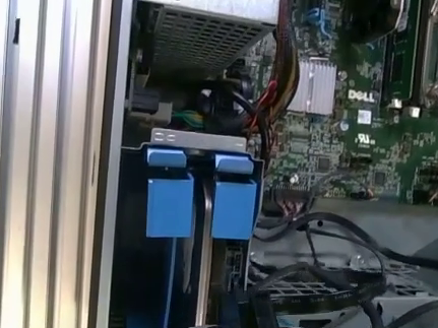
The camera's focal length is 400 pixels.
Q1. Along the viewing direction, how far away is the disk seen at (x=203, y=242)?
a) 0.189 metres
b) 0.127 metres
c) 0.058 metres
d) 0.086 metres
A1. a

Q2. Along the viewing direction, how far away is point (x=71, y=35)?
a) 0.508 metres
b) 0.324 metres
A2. b

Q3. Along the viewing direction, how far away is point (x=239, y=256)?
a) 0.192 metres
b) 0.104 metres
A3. a

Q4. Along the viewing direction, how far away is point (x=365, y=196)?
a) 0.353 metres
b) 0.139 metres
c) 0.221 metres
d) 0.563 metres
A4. a

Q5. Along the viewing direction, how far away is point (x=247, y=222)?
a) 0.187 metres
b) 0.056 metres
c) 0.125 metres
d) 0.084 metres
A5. a

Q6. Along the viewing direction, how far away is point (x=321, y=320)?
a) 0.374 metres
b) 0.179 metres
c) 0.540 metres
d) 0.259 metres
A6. d

